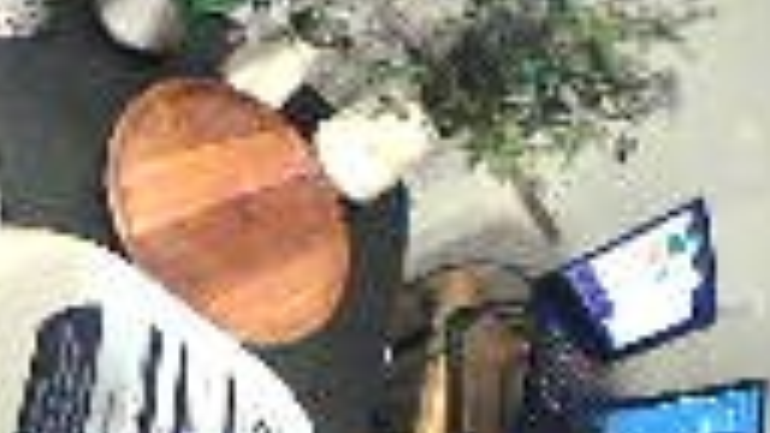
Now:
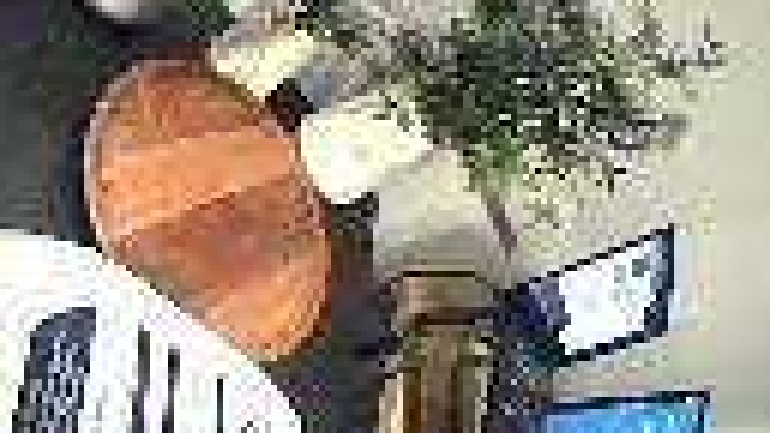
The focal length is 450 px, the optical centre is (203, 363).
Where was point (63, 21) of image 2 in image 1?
[95, 55]
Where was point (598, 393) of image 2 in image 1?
[653, 388]
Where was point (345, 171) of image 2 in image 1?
[360, 167]
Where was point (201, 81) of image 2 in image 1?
[218, 94]
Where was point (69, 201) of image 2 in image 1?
[99, 212]
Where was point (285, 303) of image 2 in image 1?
[300, 298]
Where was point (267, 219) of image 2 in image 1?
[281, 217]
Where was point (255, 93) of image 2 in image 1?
[270, 102]
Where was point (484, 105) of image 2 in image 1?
[467, 86]
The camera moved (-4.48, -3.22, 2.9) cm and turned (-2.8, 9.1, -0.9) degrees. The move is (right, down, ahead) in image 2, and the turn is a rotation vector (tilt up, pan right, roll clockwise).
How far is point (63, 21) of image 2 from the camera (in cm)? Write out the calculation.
Same point in image 1: (95, 55)
Lens distortion: too large to triangulate
Depth by eye ≈ 32.2 cm
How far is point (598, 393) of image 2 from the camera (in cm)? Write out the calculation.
Same point in image 1: (653, 388)
Lens distortion: too large to triangulate
Depth by eye ≈ 72.2 cm
